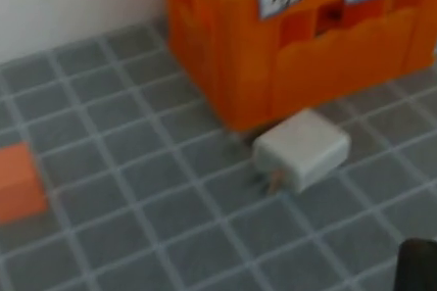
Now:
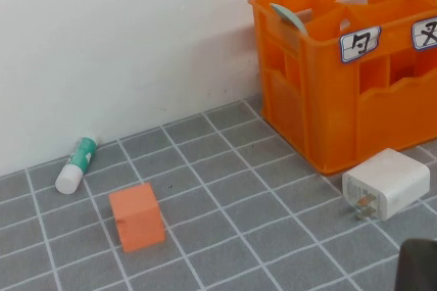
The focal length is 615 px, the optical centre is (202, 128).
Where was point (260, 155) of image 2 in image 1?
[163, 99]
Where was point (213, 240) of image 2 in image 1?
[104, 210]
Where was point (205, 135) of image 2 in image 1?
[100, 67]
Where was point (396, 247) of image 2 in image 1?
[306, 228]
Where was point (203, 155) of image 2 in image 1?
[97, 94]
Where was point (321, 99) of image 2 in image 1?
[236, 52]
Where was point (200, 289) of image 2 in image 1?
[84, 275]
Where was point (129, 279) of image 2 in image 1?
[1, 258]
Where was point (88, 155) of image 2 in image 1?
out of view
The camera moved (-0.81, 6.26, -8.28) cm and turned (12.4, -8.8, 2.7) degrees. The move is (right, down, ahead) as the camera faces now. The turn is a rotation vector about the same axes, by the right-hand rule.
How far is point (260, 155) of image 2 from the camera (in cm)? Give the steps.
Match in image 1: (163, 99)
Lens distortion: small
With the camera's turn undone = (163, 99) rotated by (-12.4, 8.8, -2.7) degrees = (260, 233)
Shift in y = 233 - 155 = 78 px
Pixels from centre = 233 - 128 = 105 px
Depth = (focal length × move down - pixels from centre × move ahead) / shift = (615 × 6.26 - 105 × (-8.28)) / 78 = (3849.9 - (-869.4)) / 78 = 4719.3 / 78 = 60.5 cm
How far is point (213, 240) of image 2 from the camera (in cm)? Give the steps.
Match in image 1: (104, 210)
Lens distortion: small
With the camera's turn undone = (104, 210) rotated by (-12.4, 8.8, -2.7) degrees = (204, 353)
Shift in y = 353 - 240 = 113 px
Pixels from centre = 353 - 128 = 225 px
Depth = (focal length × move down - pixels from centre × move ahead) / shift = (615 × 6.26 - 225 × (-8.28)) / 113 = (3849.9 - (-1863)) / 113 = 5712.9 / 113 = 50.6 cm
